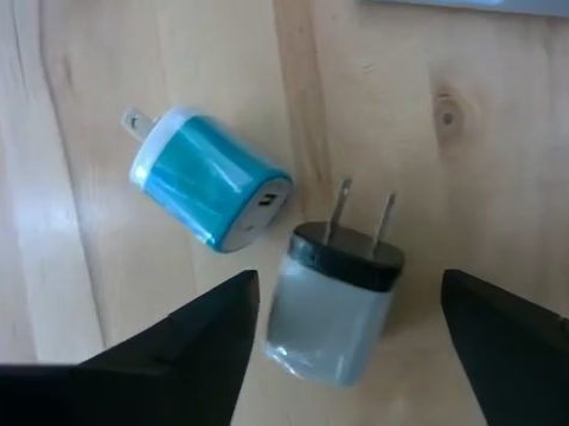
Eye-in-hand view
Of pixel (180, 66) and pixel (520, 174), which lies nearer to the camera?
Pixel (520, 174), it seems.
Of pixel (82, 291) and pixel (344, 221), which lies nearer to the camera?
Pixel (344, 221), it seems.
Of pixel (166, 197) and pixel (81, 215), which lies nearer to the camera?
Pixel (166, 197), it seems.
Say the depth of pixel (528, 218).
95 mm from the camera.
